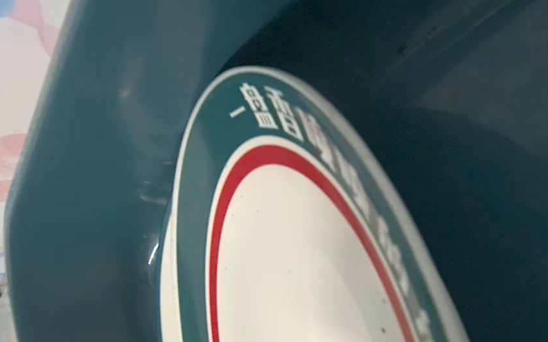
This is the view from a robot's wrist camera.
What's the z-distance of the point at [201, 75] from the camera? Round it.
approx. 15 centimetres

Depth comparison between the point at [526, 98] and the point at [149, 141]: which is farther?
the point at [149, 141]

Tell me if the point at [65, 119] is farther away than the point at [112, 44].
yes

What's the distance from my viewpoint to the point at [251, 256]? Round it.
approx. 15 centimetres

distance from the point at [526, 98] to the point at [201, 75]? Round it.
approx. 10 centimetres

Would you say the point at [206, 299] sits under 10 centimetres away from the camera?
no

